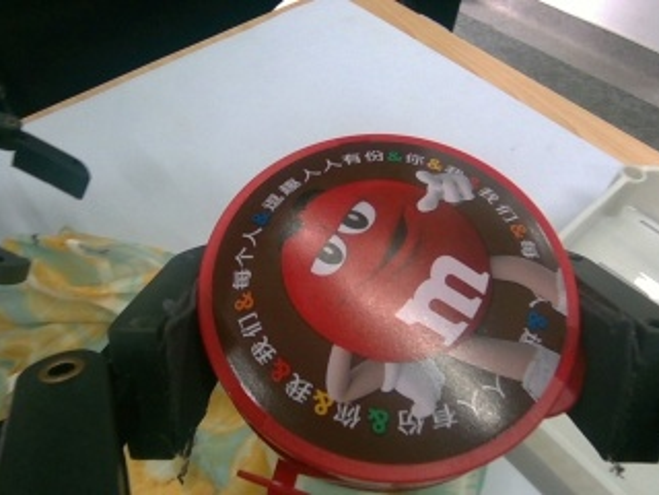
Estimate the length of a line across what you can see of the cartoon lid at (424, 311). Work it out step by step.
Real size ≈ 6.4 cm
Edge pixels: (200, 311), (575, 311)
Apparent size = 575 − 200 = 375 px
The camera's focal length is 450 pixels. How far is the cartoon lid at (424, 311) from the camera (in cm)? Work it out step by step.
Distance = focal length × real size ÷ apparent size = 450 × 6.4 ÷ 375 = 7.7 cm
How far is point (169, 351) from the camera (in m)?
0.067
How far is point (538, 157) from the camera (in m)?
0.360
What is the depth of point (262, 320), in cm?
7.5
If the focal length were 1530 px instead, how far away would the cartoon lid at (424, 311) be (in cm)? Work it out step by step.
Distance = focal length × real size ÷ apparent size = 1530 × 6.4 ÷ 375 = 26.1 cm
